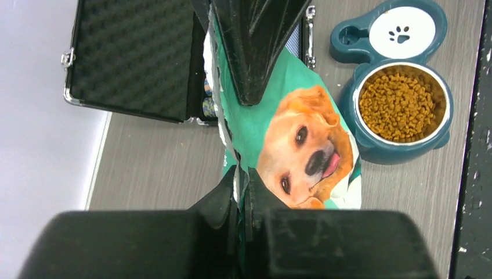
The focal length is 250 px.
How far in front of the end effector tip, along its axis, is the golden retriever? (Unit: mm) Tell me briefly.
The golden retriever is 25 millimetres ahead.

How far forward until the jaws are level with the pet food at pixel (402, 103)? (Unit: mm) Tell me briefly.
Estimated 186 millimetres.

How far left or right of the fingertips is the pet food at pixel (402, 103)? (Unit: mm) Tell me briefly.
Should be 227 millimetres to the right.

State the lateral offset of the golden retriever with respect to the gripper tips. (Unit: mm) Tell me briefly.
It's 47 millimetres to the right.

